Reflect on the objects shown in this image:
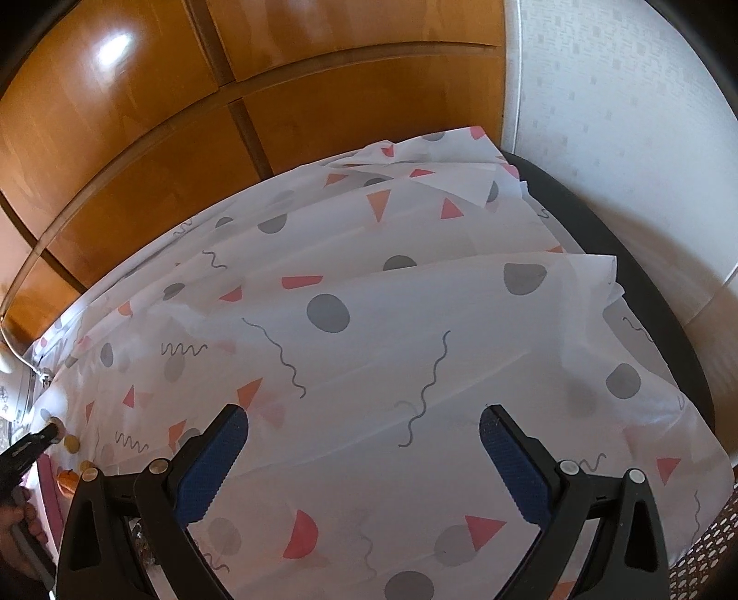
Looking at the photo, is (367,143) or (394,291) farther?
(367,143)

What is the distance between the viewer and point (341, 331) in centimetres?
20.2

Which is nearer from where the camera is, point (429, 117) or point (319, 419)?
point (319, 419)

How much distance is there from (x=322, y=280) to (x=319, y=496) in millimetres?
174

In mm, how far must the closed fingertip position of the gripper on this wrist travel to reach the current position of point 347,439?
65

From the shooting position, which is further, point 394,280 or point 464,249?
point 464,249

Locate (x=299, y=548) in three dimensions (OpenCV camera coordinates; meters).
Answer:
(-0.043, 0.151, 0.142)

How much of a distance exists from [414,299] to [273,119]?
0.918 feet

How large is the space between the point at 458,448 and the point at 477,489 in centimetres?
3.2

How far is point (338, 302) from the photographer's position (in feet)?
0.63

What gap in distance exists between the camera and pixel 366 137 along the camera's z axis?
1.057ft

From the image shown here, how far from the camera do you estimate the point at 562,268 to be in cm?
14.9

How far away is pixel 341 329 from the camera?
20.2cm

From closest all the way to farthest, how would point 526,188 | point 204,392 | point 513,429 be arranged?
point 513,429 < point 204,392 < point 526,188

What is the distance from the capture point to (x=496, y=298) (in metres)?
0.17

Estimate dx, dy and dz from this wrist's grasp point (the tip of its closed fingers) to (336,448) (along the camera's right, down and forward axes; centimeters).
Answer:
(-1.8, 4.8, 4.7)

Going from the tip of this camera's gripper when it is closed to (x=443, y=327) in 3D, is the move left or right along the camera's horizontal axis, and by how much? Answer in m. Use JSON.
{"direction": "right", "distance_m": 0.053}

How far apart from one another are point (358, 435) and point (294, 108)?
0.35 metres

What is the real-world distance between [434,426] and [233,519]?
0.534 ft

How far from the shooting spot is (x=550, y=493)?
53 mm

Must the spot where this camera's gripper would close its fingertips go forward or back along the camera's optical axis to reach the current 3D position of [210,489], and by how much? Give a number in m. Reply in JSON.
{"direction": "back", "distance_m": 0.060}

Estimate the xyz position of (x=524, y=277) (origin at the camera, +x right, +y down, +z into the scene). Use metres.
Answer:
(0.104, -0.029, 0.159)

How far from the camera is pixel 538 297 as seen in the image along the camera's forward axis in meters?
0.16

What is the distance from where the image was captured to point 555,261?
0.498 feet

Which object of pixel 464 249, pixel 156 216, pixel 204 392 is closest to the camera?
pixel 204 392

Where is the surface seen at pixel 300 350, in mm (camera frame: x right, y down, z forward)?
(-48, 22, 215)

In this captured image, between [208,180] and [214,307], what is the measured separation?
0.19m
